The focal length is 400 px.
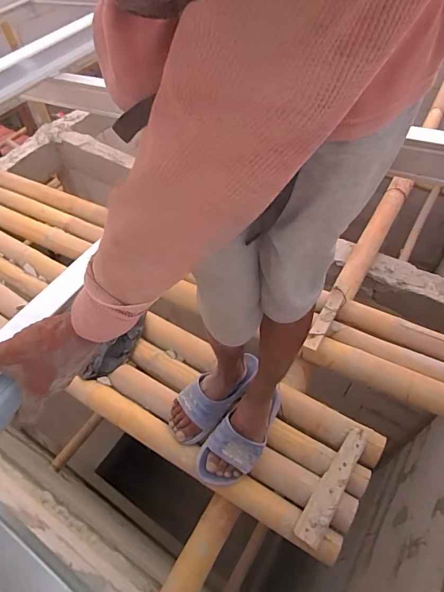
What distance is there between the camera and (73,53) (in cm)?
102.8

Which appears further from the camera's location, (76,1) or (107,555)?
(76,1)

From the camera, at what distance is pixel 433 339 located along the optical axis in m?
1.049

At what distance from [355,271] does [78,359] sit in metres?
1.035

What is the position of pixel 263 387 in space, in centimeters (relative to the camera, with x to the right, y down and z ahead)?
(8.6, 19.2, 83.9)

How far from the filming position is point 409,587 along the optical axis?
3.711 ft

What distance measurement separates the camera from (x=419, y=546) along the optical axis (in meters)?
1.202

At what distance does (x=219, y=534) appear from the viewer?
2.858ft

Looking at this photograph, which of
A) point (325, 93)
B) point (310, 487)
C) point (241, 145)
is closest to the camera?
point (325, 93)

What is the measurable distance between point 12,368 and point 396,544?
1.727 metres

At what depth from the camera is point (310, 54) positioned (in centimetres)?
16.1

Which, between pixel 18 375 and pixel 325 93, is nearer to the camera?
pixel 325 93

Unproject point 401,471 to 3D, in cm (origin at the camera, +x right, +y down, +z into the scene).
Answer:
(82.2, 80.2, 182.7)

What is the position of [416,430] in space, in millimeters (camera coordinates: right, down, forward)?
(910, 632, 1869)

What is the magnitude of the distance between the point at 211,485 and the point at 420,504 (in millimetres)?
913

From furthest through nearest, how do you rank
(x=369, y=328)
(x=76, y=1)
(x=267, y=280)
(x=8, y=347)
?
(x=76, y=1), (x=369, y=328), (x=267, y=280), (x=8, y=347)

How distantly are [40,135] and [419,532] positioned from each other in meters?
2.075

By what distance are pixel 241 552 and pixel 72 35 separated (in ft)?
7.139

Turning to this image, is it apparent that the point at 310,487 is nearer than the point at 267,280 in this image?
No

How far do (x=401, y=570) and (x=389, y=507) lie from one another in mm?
492

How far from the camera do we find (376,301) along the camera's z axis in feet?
4.613

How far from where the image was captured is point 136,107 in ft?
1.265

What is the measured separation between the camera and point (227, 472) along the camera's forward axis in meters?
0.868
